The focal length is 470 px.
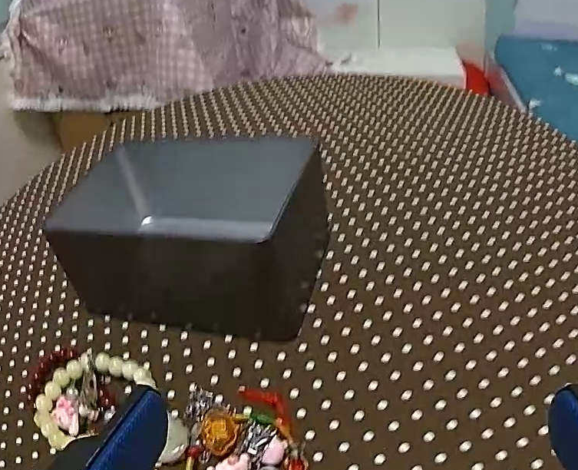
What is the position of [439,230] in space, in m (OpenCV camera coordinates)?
(0.095, -0.004, 0.290)

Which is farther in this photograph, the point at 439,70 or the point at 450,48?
the point at 450,48

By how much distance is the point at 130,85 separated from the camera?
1.042 metres

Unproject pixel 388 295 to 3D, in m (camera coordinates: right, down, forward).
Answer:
(0.054, 0.033, 0.254)

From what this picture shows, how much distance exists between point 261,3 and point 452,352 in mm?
1251

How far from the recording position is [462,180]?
33.0 centimetres

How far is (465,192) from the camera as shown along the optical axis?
31.8 centimetres

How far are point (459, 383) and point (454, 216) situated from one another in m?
0.129

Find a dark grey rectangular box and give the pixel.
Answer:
(196, 232)

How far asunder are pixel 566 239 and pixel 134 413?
27.1 cm

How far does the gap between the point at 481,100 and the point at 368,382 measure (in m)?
0.337

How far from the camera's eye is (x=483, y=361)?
0.685 feet

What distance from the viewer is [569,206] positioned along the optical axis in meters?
0.286

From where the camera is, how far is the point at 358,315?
24.7 centimetres

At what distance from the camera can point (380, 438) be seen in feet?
0.620

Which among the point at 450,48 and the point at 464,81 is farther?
the point at 450,48

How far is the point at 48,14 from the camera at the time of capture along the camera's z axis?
3.126ft

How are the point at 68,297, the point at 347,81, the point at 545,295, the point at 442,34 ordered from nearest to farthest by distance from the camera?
1. the point at 545,295
2. the point at 68,297
3. the point at 347,81
4. the point at 442,34
